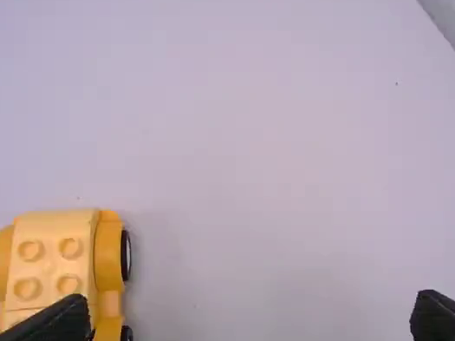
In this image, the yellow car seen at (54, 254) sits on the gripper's left.
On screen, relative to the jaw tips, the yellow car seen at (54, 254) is higher.
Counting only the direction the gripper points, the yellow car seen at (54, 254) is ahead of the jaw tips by 1.9 inches.
